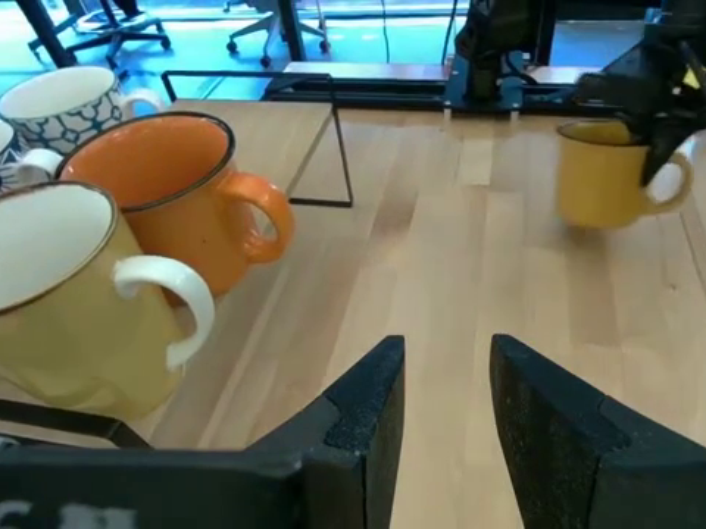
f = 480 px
**am i left of the blue-and-white patterned mug at (68, 103)
[A] Yes [B] No**
[B]

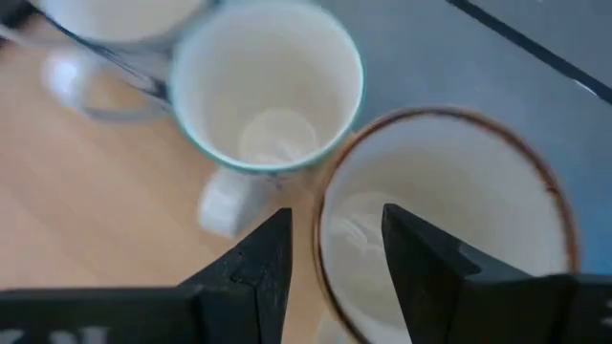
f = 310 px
**am i left of the handle at (73, 66)
[A] Yes [B] No**
[B]

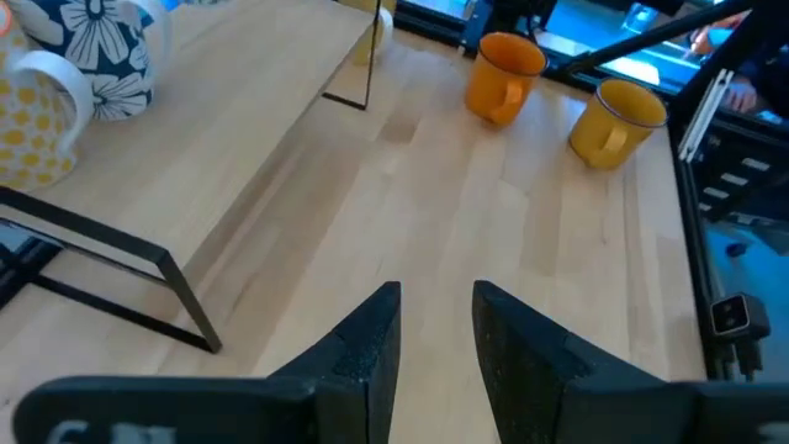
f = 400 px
**am i left of the blue-and-white patterned mug at (89, 30)
[A] Yes [B] No**
[B]

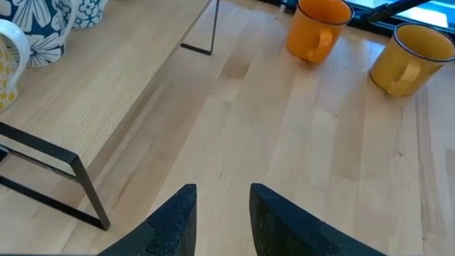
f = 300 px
**am i left of the handle at (2, 26)
[A] No [B] Yes**
[A]

